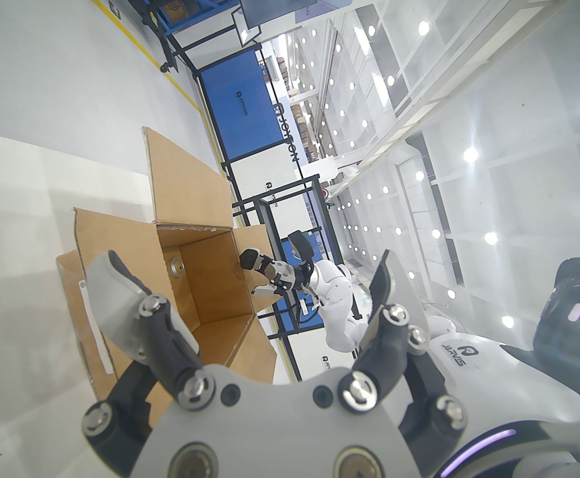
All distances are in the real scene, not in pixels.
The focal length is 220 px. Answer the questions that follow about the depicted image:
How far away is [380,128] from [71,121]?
213.73 inches

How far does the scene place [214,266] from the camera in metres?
0.560

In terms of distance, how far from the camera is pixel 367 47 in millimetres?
4190

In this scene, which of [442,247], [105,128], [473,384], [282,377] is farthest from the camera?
[442,247]

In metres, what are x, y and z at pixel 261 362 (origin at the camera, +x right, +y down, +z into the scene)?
(-0.032, 0.252, 0.453)

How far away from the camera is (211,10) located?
2.344m

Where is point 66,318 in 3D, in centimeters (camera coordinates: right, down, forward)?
(-28.2, 10.2, 27.3)

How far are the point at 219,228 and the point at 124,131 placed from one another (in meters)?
1.578

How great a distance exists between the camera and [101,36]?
58.18 inches

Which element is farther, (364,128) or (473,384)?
(364,128)

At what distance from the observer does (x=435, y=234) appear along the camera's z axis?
4.829 m

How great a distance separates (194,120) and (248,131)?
2.643 feet

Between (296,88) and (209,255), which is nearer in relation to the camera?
(209,255)

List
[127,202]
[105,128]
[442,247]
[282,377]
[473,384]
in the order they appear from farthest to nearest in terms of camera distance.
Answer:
[442,247] > [282,377] > [105,128] > [127,202] > [473,384]

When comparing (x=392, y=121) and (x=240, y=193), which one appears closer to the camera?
(x=240, y=193)

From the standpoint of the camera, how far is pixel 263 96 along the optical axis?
316.4 cm

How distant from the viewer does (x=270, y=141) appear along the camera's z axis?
3.216 metres

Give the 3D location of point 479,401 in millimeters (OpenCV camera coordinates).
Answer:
(325, 254, 314)

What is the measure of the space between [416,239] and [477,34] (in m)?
3.933

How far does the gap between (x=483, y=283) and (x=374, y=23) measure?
18.188 ft

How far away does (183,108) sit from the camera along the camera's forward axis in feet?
8.474

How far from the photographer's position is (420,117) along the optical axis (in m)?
4.173

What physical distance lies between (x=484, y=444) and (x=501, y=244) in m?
5.072
